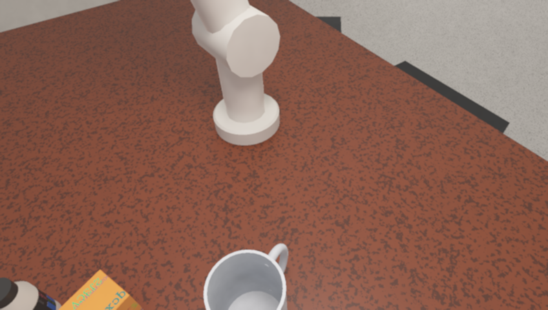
**How far is point <273, 33> from where the picture was taken in centimeters?**
49.8 centimetres

**Tell me if point <269, 111> is nearer to the camera than 80 centimetres.**
yes

**Would the mug at pixel <248, 281> be more than 50 centimetres from the camera in this shot?**
no

**How far is point <355, 178> from me, looking through this camera in centimeters?**
55.5 centimetres

**As seen in the photo, which lies farther from the camera: point <224, 10> or point <209, 277>?**
point <224, 10>

**How far from the camera would you say point <213, 303> is in centimeters?**
35.5 centimetres

**How far apart are the mug at pixel <248, 281> and point <269, 111> in real space, point to point in centimeters?**
31.9 centimetres

**Guess how far point <306, 97> is from the lens. (in centimeters)**
70.3 centimetres

